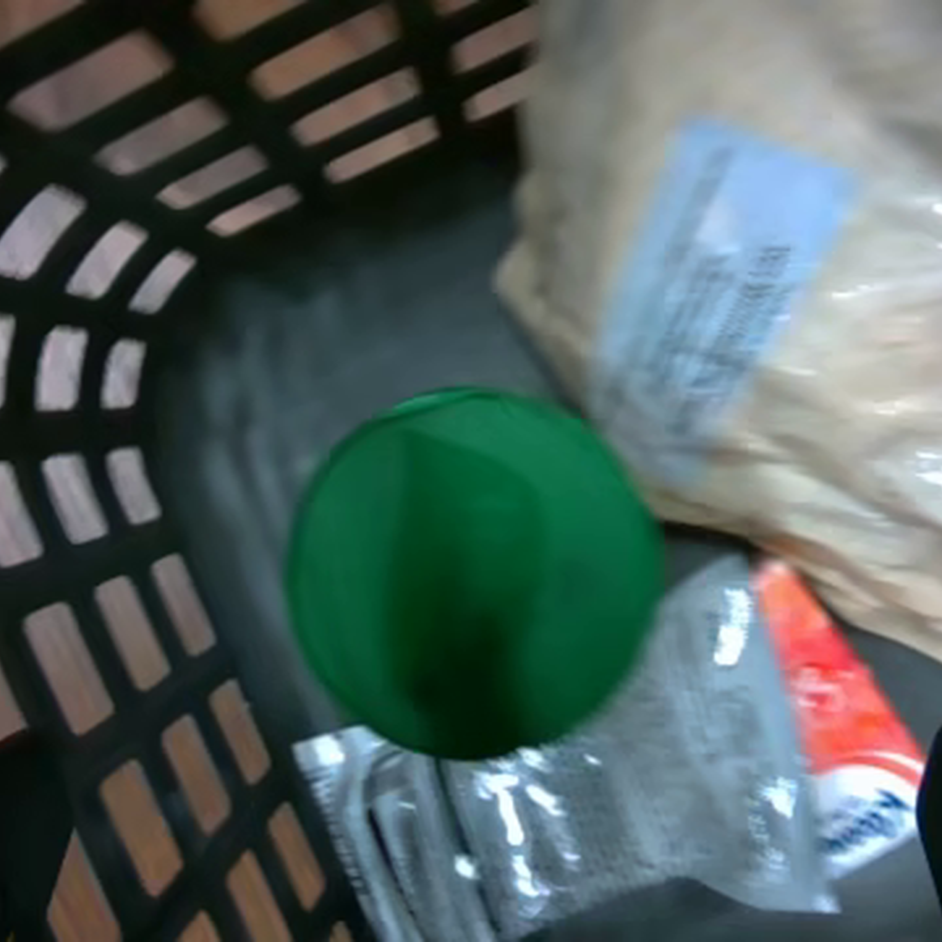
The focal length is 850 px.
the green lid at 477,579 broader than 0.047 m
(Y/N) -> Y
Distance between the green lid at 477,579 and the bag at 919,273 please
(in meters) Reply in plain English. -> Measured in 3D, the distance from the green lid at 477,579 to the bag at 919,273 is 0.094 m.
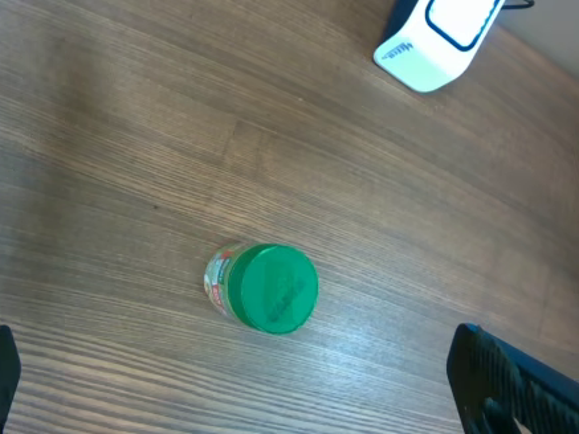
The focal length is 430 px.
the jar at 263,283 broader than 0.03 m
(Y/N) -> Y
